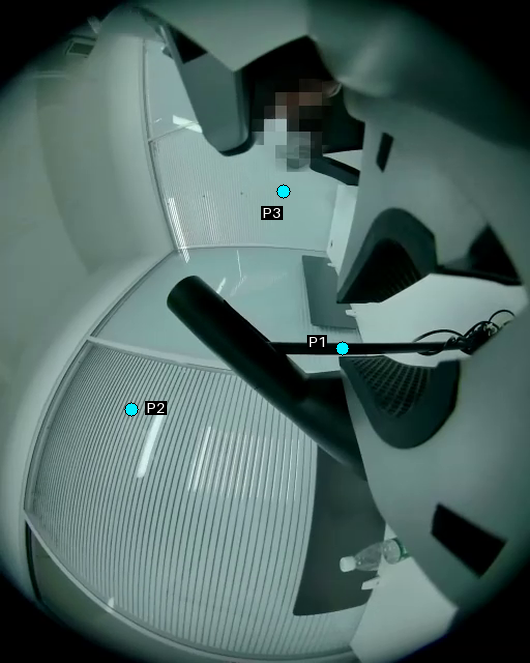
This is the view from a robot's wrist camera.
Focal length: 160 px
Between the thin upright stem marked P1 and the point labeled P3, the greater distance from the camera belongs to the point labeled P3.
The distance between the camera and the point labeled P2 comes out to 0.483 metres.
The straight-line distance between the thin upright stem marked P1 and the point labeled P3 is 1.452 metres.
